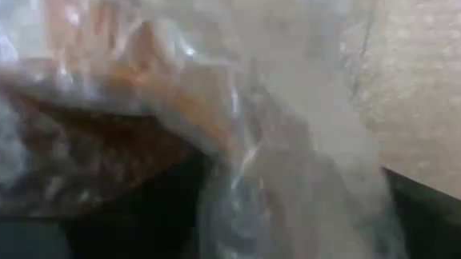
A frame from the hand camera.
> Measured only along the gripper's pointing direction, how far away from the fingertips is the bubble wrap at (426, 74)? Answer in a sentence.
For the fingertips to be even with the bubble wrap at (426, 74), the arm must advance 2.2 in.
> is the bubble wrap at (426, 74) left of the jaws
no
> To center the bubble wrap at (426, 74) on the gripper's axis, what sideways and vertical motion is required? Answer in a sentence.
The alignment correction needed for the bubble wrap at (426, 74) in the tool frame is 3.8 in right and 1.0 in up.
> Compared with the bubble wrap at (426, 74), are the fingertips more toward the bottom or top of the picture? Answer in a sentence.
The fingertips are closer to the bottom edge than the bubble wrap at (426, 74).
